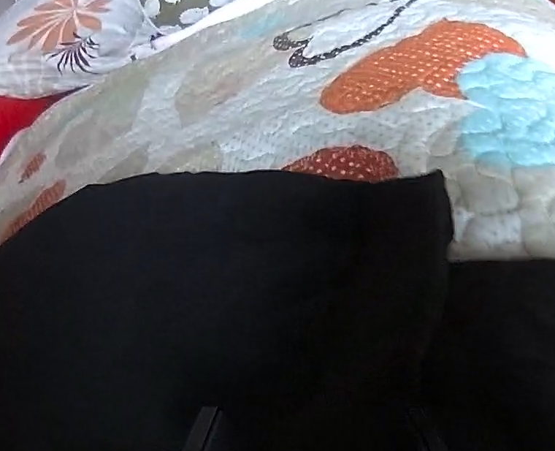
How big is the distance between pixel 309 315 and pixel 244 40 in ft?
1.13

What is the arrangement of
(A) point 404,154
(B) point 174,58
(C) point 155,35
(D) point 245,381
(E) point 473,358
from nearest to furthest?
(E) point 473,358 < (D) point 245,381 < (A) point 404,154 < (B) point 174,58 < (C) point 155,35

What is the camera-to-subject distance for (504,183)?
15.7 cm

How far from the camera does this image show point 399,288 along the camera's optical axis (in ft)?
0.43

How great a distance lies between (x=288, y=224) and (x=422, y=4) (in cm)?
24.2

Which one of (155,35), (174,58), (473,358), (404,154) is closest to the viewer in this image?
(473,358)

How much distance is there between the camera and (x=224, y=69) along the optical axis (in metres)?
0.38

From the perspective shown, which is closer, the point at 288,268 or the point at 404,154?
the point at 288,268

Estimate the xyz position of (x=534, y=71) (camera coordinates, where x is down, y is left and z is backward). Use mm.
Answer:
(-84, -127, -194)

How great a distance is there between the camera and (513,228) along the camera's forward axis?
0.14 meters

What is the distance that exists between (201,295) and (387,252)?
0.227 feet

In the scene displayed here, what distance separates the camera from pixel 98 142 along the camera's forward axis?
41.3 centimetres

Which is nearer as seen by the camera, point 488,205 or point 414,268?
point 414,268

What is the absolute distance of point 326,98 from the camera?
24.7 cm

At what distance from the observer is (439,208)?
0.470 ft

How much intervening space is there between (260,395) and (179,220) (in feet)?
0.28

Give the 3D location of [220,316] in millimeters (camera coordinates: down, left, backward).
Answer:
(32, 21, -157)

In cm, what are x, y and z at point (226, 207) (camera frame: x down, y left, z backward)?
(-0.7, 2.1, -18.5)

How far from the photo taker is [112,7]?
677 millimetres

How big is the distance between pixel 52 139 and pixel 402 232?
501mm

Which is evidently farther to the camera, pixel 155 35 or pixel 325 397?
pixel 155 35

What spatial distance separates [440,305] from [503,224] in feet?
0.15

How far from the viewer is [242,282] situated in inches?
6.40
